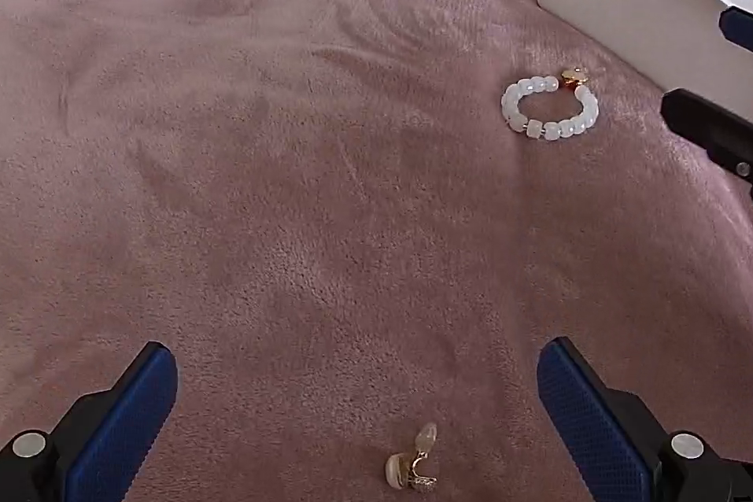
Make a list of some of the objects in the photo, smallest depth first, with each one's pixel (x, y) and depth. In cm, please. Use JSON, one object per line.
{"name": "small gold earring", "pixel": [402, 472], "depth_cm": 14.8}
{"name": "white bead bracelet", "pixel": [576, 80], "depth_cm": 29.4}

